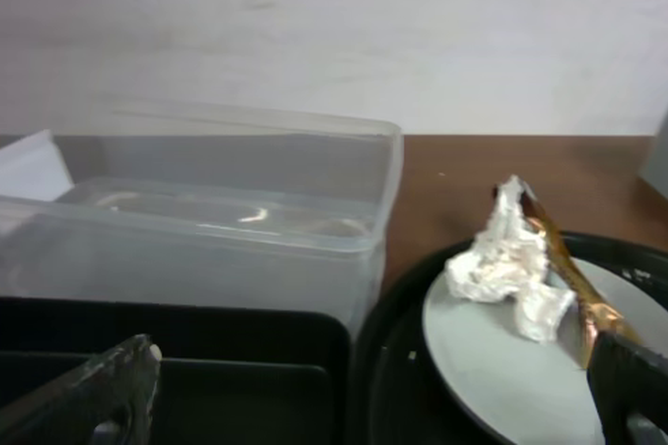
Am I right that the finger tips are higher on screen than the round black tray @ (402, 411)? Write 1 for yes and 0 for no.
1
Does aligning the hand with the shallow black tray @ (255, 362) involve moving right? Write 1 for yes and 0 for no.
0
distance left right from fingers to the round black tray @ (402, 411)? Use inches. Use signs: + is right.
0.6
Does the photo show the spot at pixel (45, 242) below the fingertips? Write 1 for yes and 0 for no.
0
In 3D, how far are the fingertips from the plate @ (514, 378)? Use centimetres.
23.3
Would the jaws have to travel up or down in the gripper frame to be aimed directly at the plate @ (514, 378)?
down
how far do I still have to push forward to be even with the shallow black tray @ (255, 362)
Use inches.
5.6
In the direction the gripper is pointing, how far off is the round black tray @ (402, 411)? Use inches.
4.5
